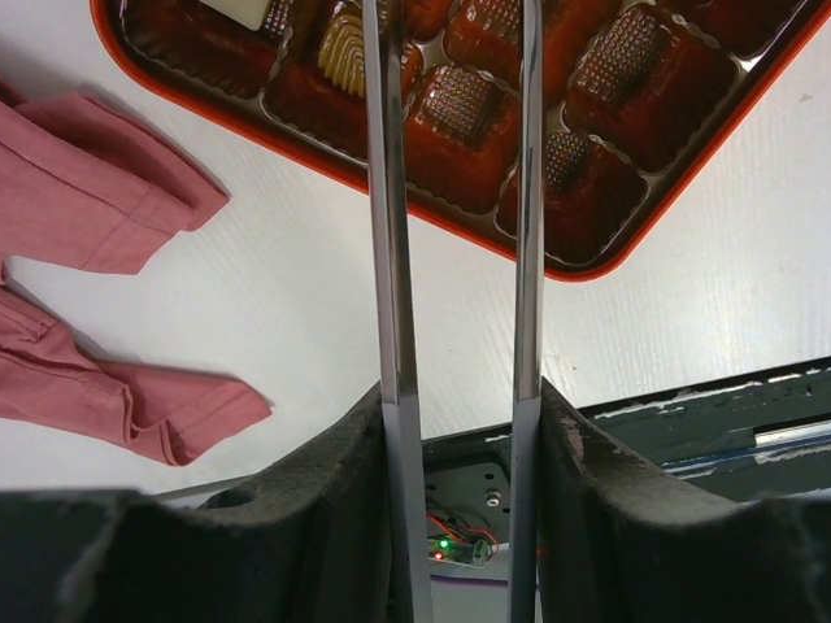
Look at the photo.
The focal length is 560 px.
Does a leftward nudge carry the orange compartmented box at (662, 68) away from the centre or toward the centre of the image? toward the centre
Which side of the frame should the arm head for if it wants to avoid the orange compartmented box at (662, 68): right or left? left
